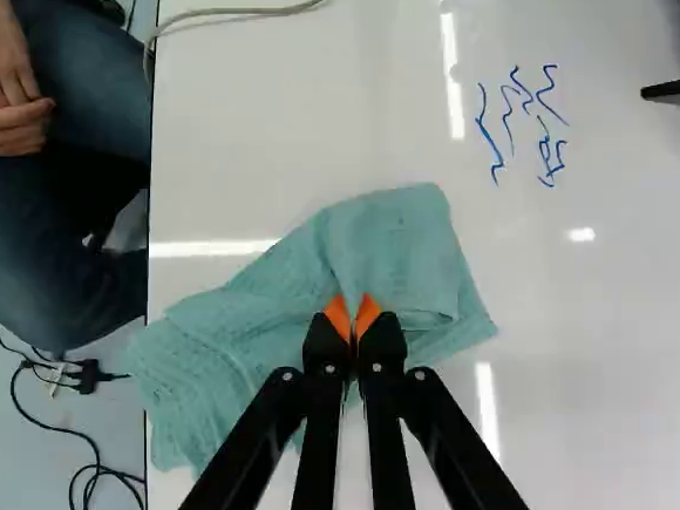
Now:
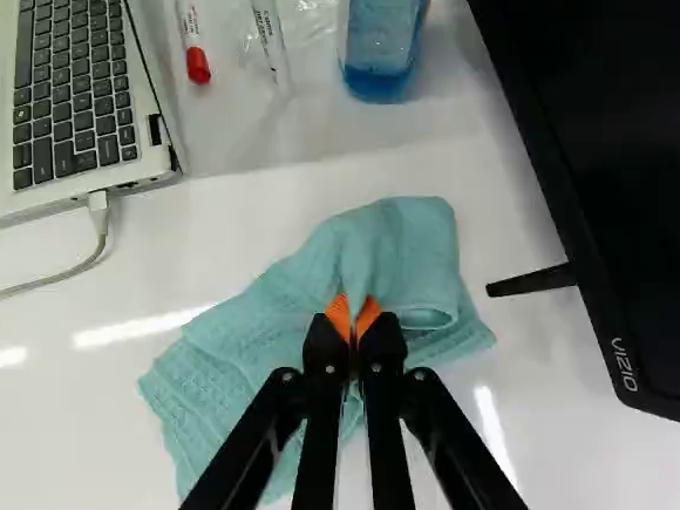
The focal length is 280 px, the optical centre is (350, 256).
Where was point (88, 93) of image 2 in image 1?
out of view
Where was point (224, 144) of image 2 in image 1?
out of view
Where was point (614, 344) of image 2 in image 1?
out of view
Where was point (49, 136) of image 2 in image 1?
out of view
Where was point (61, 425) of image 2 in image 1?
[283, 121]
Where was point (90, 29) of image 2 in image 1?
out of view
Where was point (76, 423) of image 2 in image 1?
[297, 123]
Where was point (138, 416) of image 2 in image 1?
[350, 126]
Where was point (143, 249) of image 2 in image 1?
[359, 3]
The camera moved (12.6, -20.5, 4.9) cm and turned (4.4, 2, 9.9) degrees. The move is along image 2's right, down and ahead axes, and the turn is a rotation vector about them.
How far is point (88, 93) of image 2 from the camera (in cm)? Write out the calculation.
In image 1: out of view, so can't triangulate
Depth ≈ 23.3 cm
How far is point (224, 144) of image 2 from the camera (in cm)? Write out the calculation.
In image 1: out of view, so can't triangulate
Depth ≈ 24.5 cm
